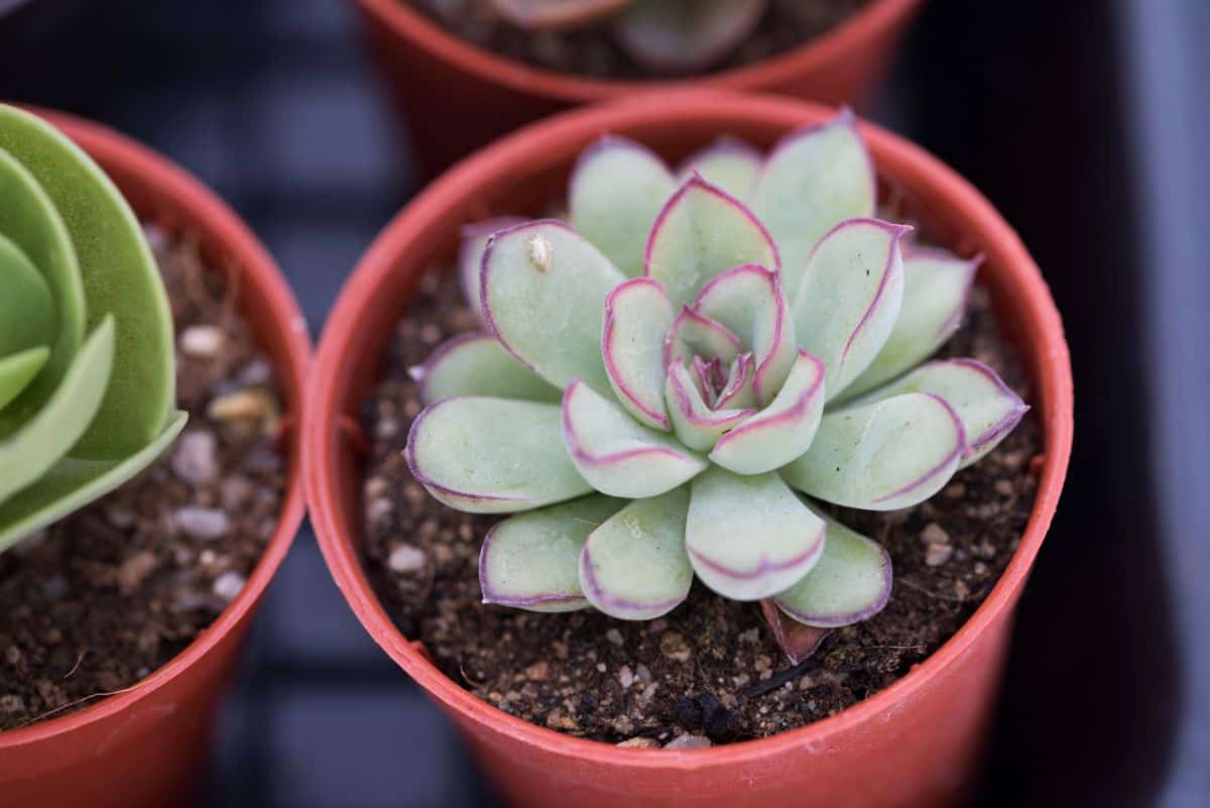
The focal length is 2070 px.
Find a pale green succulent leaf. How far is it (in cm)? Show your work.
Location: (815, 189)
Edge pixels: (785, 291), (851, 111)
Size in the image = √((851 - 785)² + (291 - 111)²) = 192 px
Physical size ≈ 2.0 cm
Distance = focal length · physical size / size in the image = 2070 · 2.0 / 192 = 21.6 cm
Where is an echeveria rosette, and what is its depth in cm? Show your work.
Location: (703, 387)
Edge pixels: (412, 469), (960, 315)
Size in the image = √((960 - 412)² + (469 - 315)²) = 569 px
Physical size ≈ 5.7 cm
Distance = focal length · physical size / size in the image = 2070 · 5.7 / 569 = 20.7 cm
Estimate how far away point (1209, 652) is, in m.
0.224
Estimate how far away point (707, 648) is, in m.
0.215
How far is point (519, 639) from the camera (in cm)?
22.1
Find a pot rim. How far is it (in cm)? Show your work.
Location: (582, 132)
Edge pixels: (304, 459), (1066, 344)
Size in the image = √((1066 - 304)² + (459 - 344)²) = 771 px
Physical size ≈ 8.4 cm
Distance = focal length · physical size / size in the image = 2070 · 8.4 / 771 = 22.6 cm
